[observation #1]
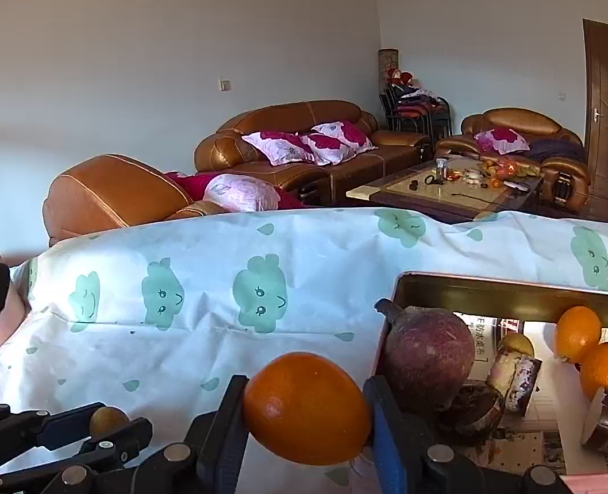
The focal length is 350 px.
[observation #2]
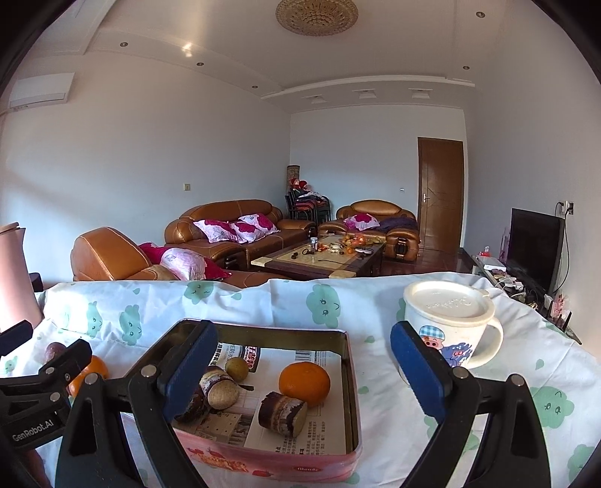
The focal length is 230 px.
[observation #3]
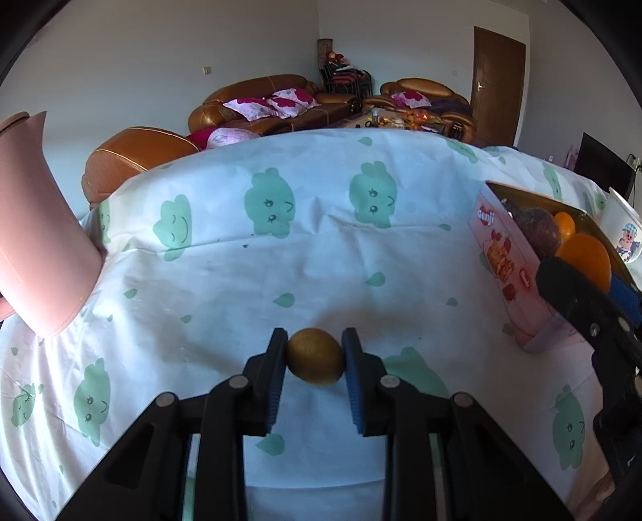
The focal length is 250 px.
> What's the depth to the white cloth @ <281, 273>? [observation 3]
17.7 cm
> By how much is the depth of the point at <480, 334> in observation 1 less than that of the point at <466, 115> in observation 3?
202.2 cm
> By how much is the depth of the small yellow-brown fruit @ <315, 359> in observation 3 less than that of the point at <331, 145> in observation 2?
405.8 cm
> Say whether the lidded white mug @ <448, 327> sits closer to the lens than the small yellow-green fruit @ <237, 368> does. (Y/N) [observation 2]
Y
